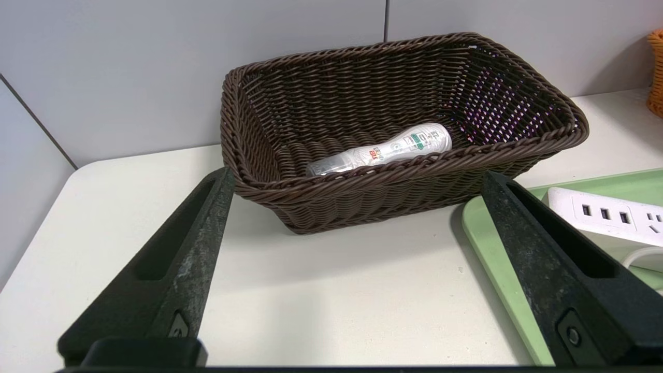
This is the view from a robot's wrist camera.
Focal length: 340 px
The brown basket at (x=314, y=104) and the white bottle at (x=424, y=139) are 13.5 cm apart.
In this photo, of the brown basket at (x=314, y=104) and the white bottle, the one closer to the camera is the white bottle.
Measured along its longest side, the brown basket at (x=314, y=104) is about 29.8 cm.
